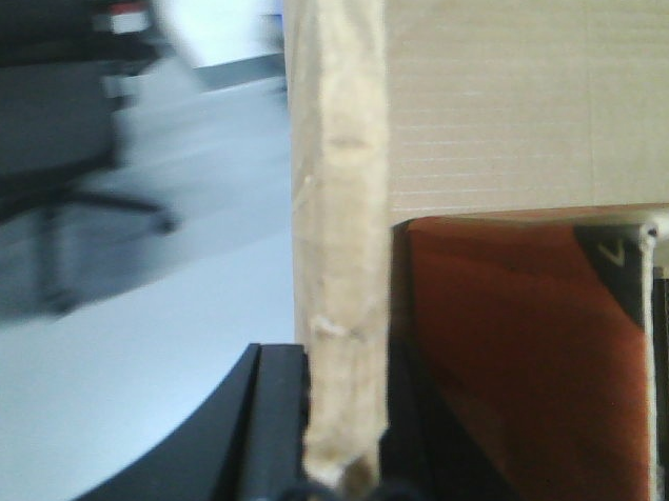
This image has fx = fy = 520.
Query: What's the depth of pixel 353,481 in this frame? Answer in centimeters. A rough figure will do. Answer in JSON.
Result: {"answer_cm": 8}
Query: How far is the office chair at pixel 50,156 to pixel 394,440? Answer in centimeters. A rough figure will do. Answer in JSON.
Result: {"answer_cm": 108}
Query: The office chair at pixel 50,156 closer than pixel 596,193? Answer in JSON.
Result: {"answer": false}
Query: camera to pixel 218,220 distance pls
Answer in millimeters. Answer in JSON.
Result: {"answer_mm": 1247}
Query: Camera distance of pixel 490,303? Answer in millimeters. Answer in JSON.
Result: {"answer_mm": 172}
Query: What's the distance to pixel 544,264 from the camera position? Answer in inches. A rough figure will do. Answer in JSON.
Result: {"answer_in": 6}
